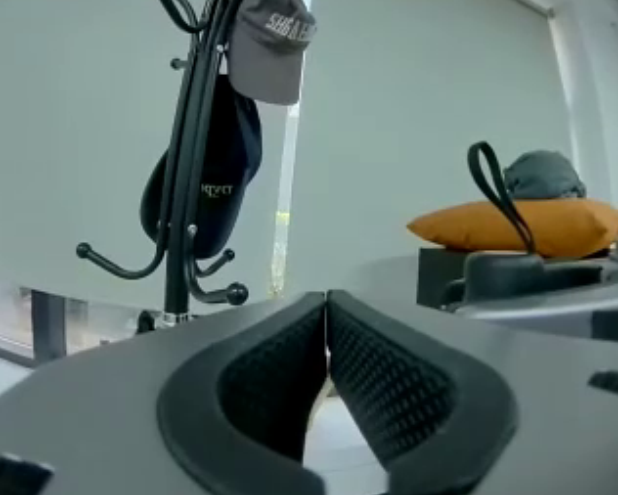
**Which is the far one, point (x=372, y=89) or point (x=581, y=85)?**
Checking point (x=372, y=89) against point (x=581, y=85), the farther from the camera turns out to be point (x=581, y=85).

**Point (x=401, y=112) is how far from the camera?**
In camera coordinates, point (x=401, y=112) has a depth of 106.2 centimetres.

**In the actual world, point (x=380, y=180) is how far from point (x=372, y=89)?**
A straight line from point (x=380, y=180) to point (x=372, y=89) would be 37.5 centimetres long.

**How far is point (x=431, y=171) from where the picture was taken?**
From where the picture was taken, point (x=431, y=171) is about 111.9 centimetres away.

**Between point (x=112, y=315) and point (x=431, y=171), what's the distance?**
The estimated distance from point (x=431, y=171) to point (x=112, y=315) is 135.6 centimetres.

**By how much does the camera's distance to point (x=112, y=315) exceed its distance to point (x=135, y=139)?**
Compared with point (x=135, y=139), point (x=112, y=315) is farther from the lens by 18.3 centimetres.

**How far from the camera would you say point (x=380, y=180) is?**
Point (x=380, y=180) lies at roughly 107.0 centimetres from the camera.

